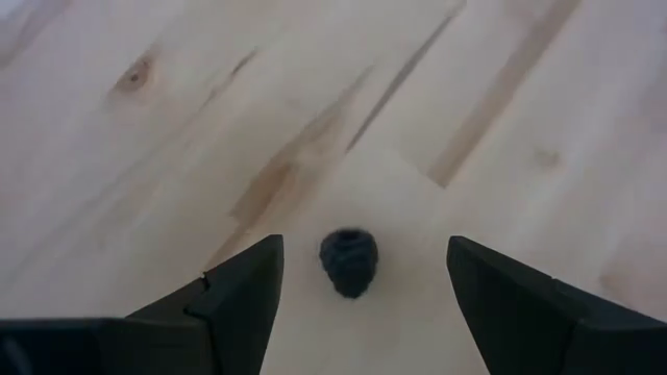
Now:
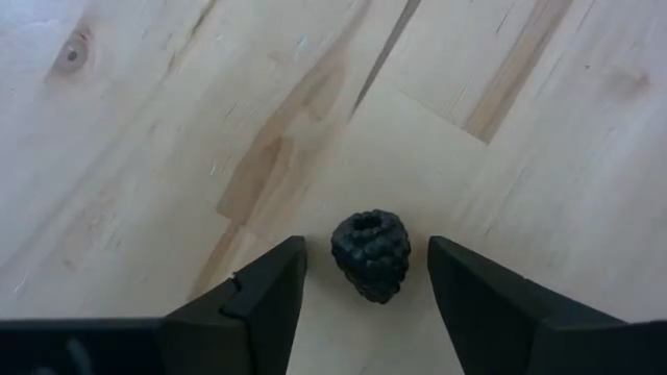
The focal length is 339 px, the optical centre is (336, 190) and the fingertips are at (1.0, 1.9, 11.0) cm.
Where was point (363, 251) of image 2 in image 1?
[345, 256]
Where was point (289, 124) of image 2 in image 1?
[299, 153]
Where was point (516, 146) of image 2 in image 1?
[464, 193]
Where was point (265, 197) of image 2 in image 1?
[271, 208]
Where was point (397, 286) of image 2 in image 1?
[366, 286]
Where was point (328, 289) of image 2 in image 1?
[312, 283]
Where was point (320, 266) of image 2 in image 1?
[307, 265]
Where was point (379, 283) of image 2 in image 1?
[354, 282]
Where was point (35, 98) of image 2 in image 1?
[95, 108]
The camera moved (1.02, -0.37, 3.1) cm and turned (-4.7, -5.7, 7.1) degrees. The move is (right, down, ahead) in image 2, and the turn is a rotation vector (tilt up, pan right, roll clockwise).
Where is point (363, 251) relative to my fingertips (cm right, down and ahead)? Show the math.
Same point in image 1: (345, 256)
Lens distortion: small
Without the rotation = (345, 256) rotated by (4.7, 5.7, -7.1) degrees = (385, 224)
Shift in y = 224 − 251 = -27 px
Pixels from centre = 224 − 190 = 34 px
Depth = (focal length × move down − pixels from centre × move ahead) / shift = (339 × (-0.37) − 34 × 3.1) / (-27) = (-125.43 − 105.4) / (-27) = -230.83 / (-27) = 8.5 cm
Right of the camera = (x − centre x) × depth / focal length = (363 − 336) × 8.5 / 339 = 0.7 cm
Down from the camera = (y − centre y) × depth / focal length = (251 − 190) × 8.5 / 339 = 1.5 cm
Offset = (right, down, depth) − fingertips = (0.7, 1.5, 8.5) − (1.0, 1.9, 11.0) = (-0.3, -0.4, -2.5) cm
Between the fingers? maybe
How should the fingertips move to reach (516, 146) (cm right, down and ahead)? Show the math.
Same point in image 1: (464, 193)
Lens distortion: small
Without the rotation = (464, 193) rotated by (4.7, 5.7, -7.1) degrees = (502, 146)
Shift in x = 502 − 516 = -14 px
Pixels from centre = 502 − 336 = 166 px
Depth = (focal length × move right − pixels from centre × move ahead) / shift = (339 × 1.02 − 166 × 3.1) / (-14) = (345.78 − 514.6) / (-14) = -168.82 / (-14) = 12.1 cm
Right of the camera = (x − centre x) × depth / focal length = (516 − 336) × 12.1 / 339 = 6.4 cm
Down from the camera = (y − centre y) × depth / focal length = (146 − 190) × 12.1 / 339 = -1.6 cm
Offset = (right, down, depth) − fingertips = (6.4, -1.6, 12.1) − (1.0, 1.9, 11.0) = (5.4, -3.5, 1.1) cm
Between the fingers? no
